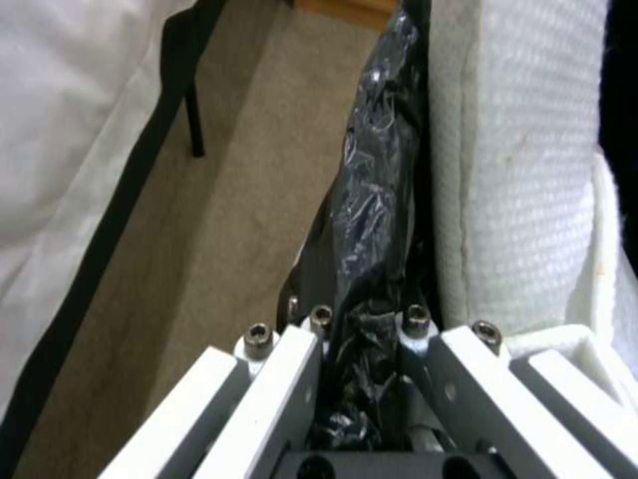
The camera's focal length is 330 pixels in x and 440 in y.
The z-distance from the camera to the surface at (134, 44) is 267 millimeters.
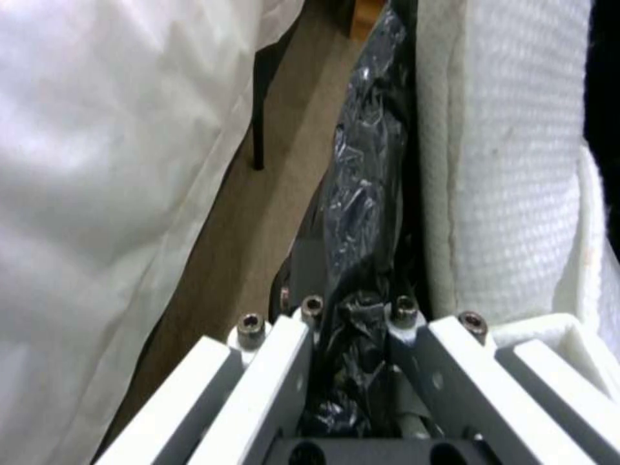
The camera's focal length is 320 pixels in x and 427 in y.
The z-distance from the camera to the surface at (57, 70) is 119 millimeters.
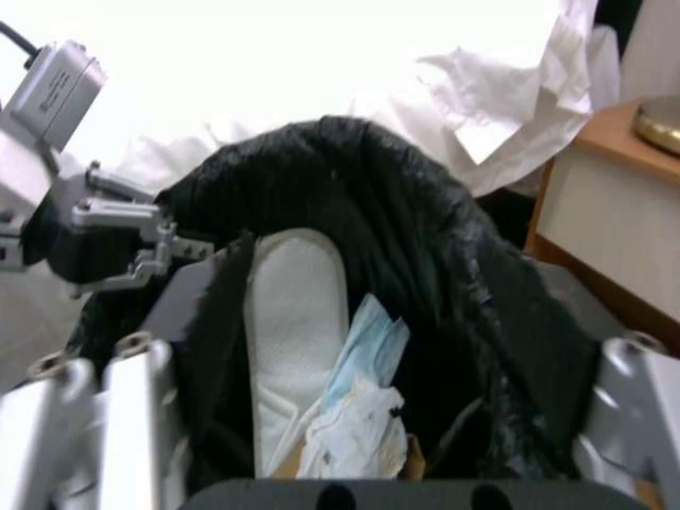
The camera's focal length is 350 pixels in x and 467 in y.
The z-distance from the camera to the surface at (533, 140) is 553 millimeters.
